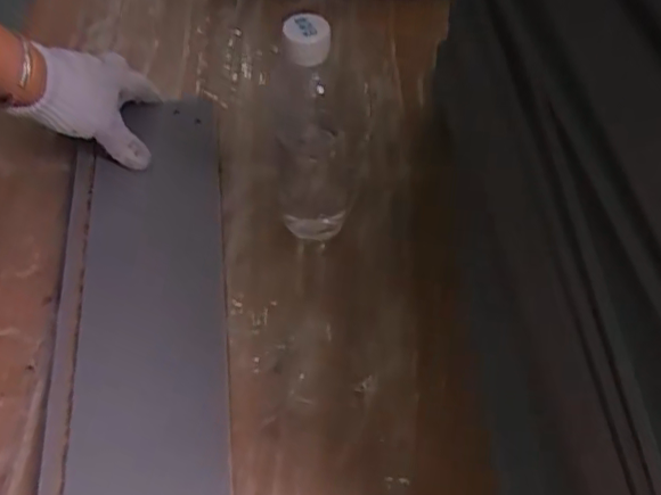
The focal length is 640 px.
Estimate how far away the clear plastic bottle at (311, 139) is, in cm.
47.7
